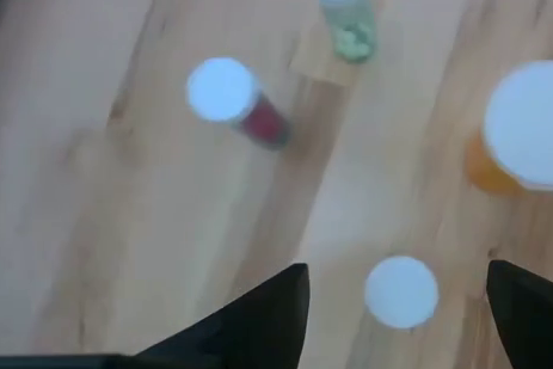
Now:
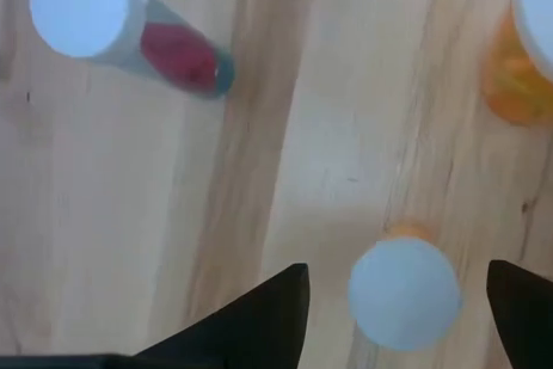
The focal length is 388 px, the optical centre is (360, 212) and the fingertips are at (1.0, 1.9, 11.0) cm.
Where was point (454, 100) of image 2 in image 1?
[446, 173]
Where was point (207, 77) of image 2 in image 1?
[273, 137]
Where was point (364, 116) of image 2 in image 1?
[381, 177]
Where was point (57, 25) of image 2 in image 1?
[205, 98]
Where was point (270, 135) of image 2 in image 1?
[310, 183]
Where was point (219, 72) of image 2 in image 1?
[281, 134]
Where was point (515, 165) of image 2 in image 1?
[485, 222]
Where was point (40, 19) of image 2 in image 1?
[193, 93]
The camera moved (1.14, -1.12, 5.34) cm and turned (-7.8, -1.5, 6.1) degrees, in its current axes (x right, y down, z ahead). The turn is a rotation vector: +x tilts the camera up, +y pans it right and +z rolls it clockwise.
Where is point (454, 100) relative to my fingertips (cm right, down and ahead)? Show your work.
Match in image 1: (446, 173)
Lens distortion: small
Corrected for the turn = (446, 173) rotated by (7.8, 1.5, -6.1) degrees = (451, 108)
Disparity in y = 108 - 100 = 8 px, too small to triangulate
Depth by eye ≈ 14.5 cm
Right of the camera = (x - centre x) × depth / focal length = (454 - 360) × 14.5 / 388 = 3.5 cm
Down from the camera = (y - centre y) × depth / focal length = (100 - 212) × 14.5 / 388 = -4.2 cm
Offset = (right, down, depth) - fingertips = (3.5, -4.2, 14.5) - (1.0, 1.9, 11.0) = (2.5, -6.1, 3.5) cm
Is that point where the fingertips would close? no
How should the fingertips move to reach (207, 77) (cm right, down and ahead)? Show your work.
Match in image 1: (273, 137)
Lens distortion: small
Corrected for the turn = (273, 137) rotated by (7.8, 1.5, -6.1) degrees = (270, 91)
Disparity in x = 270 - 207 = 63 px
Pixels from centre = 270 - 360 = -90 px
Depth = (focal length × move right - pixels from centre × move ahead) / disparity = (388 × 1.14 - (-90) × 5.34) / 63 = (442.32 - (-480.6)) / 63 = 922.92 / 63 = 14.6 cm
Right of the camera = (x - centre x) × depth / focal length = (207 - 360) × 14.6 / 388 = -5.8 cm
Down from the camera = (y - centre y) × depth / focal length = (77 - 212) × 14.6 / 388 = -5.1 cm
Offset = (right, down, depth) - fingertips = (-5.8, -5.1, 14.6) - (1.0, 1.9, 11.0) = (-6.8, -7.0, 3.6) cm
Is that point where the fingertips would close? no
